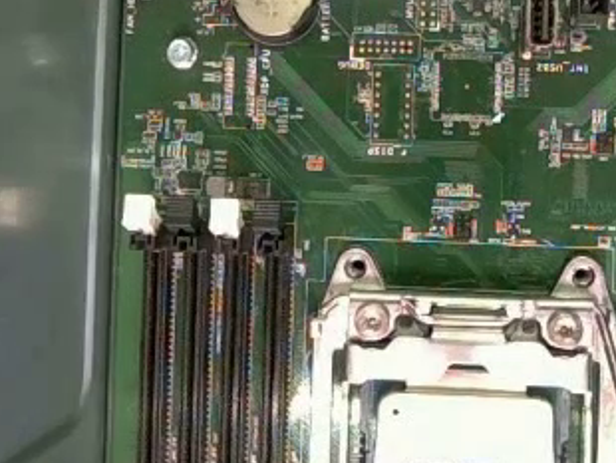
Distance of the lowered cpu cover at (458, 322) from the lens (millimeters)? A rough figure will do. Digits only.
Answer: 188
does the camera sit more than 81 millimetres from the point at (30, 225)
Answer: Yes
How far is the point at (456, 191) from me, looking through this camera (millimeters)? A rough figure will do. Digits only.
Answer: 193
I'd like the distance from the camera to the point at (509, 322). Report lengths in millimeters. A rough figure will do. Digits only.
Answer: 187
So how far away from us is the point at (277, 38) in this picture (millimeters)? A rough figure will do. Digits only.
Answer: 193
What distance separates the point at (142, 179) from the point at (30, 225) (millimeters)? A rough figure will do. Digits only.
Answer: 37
Please tell me the depth of the point at (4, 418) as seen from the camera. Report lengths in millimeters. A rough figure will do. Digits only.
Answer: 169
